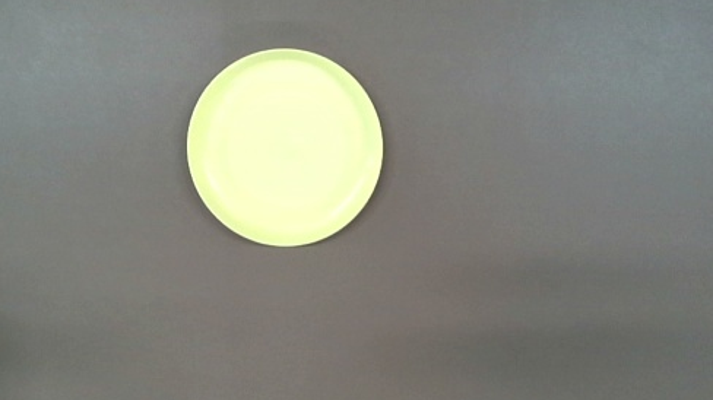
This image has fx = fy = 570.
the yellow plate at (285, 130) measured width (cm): 18
